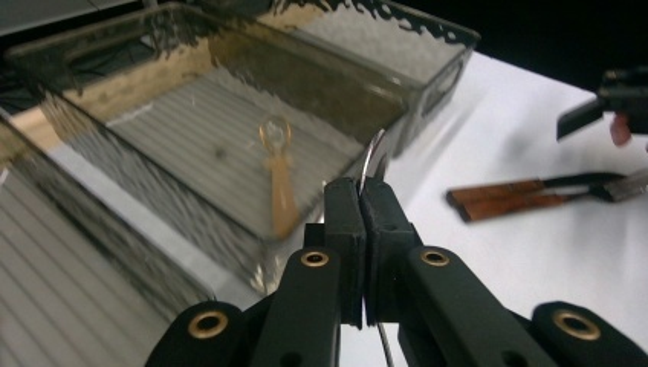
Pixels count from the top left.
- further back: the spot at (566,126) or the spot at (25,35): the spot at (25,35)
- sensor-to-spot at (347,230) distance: 76 mm
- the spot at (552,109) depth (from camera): 402 mm
